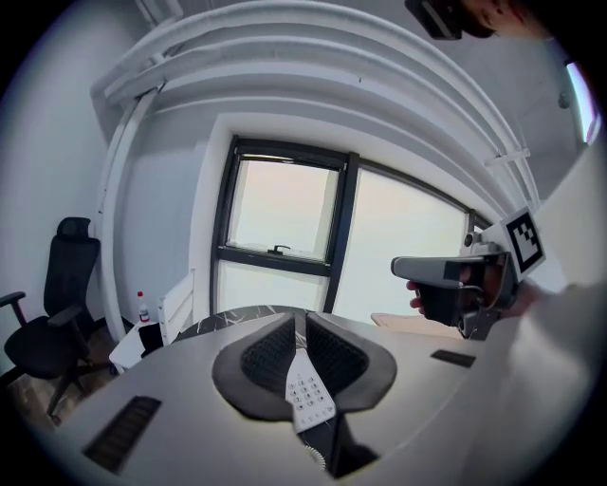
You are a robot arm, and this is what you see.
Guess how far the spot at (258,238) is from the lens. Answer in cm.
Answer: 108.4 cm
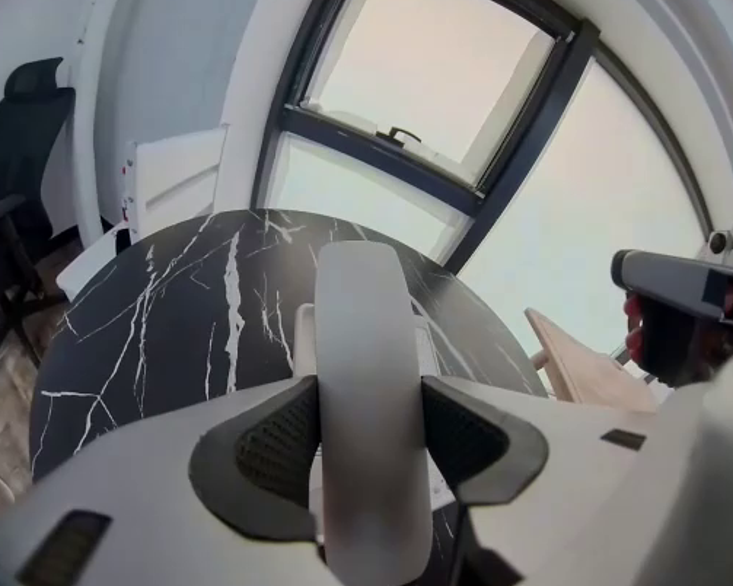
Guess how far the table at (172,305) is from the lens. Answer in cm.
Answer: 22.6 cm
